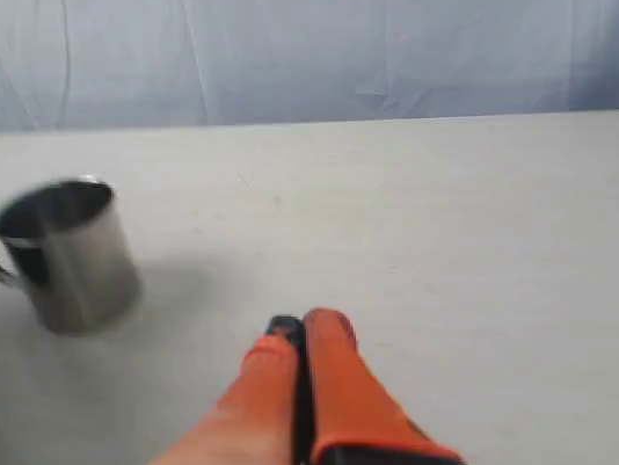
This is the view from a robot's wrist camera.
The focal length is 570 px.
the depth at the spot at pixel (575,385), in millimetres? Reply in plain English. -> About 345 millimetres.
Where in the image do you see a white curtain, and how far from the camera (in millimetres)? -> (310,30), 720 millimetres
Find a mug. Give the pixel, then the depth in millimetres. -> (64,253), 385 millimetres
